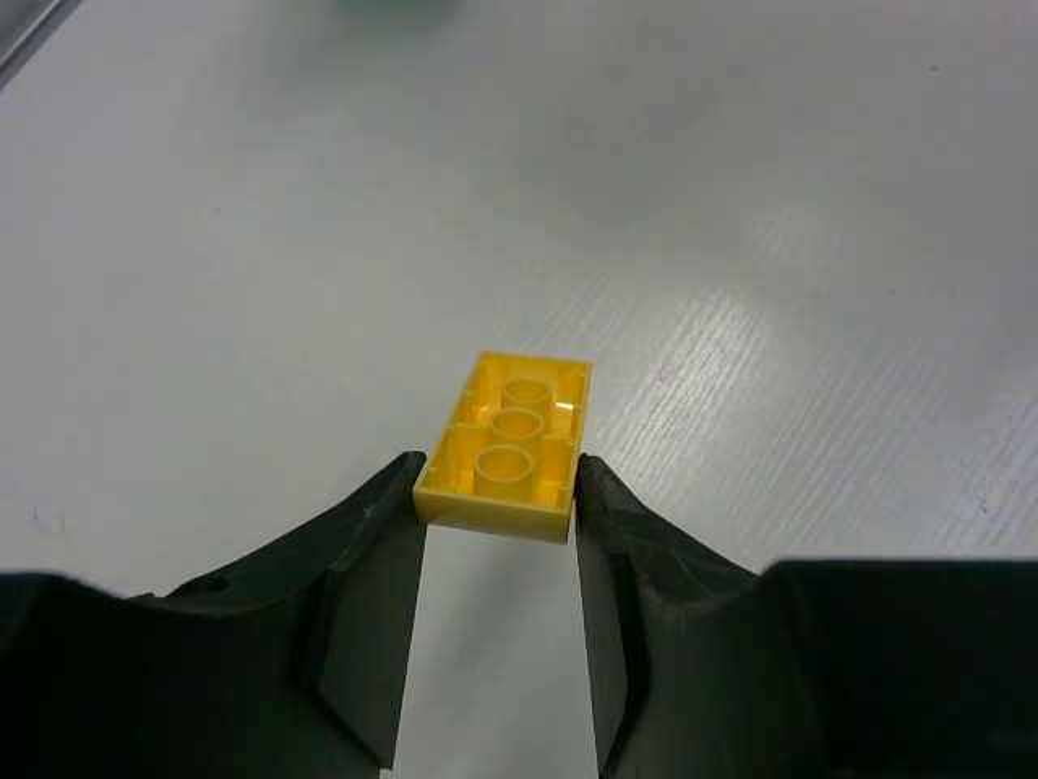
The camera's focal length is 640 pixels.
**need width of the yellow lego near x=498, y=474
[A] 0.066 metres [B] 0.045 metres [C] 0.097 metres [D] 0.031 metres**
D

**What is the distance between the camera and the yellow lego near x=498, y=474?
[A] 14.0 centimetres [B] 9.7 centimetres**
A

